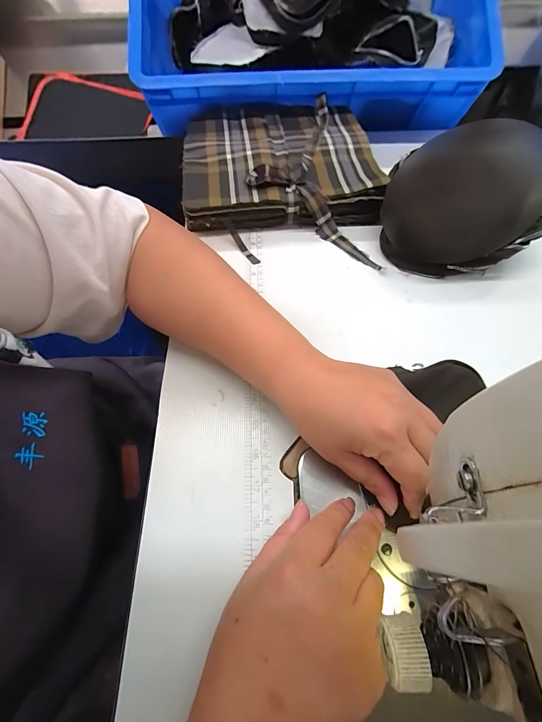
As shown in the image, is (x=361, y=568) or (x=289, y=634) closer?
(x=289, y=634)

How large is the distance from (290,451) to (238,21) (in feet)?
2.13

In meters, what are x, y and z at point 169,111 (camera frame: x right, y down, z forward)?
(-0.154, -0.377, 0.469)

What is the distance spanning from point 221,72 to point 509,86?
70.9 cm

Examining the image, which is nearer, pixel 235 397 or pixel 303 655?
pixel 303 655

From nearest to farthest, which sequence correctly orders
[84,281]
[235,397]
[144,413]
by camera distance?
[84,281]
[235,397]
[144,413]

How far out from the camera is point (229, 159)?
0.41 metres

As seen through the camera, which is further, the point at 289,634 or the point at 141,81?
the point at 141,81

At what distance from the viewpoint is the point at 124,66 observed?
631mm

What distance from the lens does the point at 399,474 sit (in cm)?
20.2

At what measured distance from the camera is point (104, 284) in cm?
25.4

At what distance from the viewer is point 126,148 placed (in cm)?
52.7

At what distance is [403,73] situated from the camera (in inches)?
17.14

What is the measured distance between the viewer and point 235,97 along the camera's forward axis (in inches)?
17.78

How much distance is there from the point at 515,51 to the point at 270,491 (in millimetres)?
1041

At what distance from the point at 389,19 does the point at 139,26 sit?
348 mm

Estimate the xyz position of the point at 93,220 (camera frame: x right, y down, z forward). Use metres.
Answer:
(-0.140, -0.111, 0.244)

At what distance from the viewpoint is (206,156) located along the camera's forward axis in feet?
1.34

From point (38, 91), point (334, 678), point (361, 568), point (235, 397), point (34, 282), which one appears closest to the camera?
point (334, 678)

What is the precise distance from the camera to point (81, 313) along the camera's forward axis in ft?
0.86

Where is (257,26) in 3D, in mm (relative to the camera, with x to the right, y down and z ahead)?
(-18, -470, 435)

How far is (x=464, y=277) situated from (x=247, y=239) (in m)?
0.26

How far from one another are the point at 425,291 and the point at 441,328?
0.151 feet
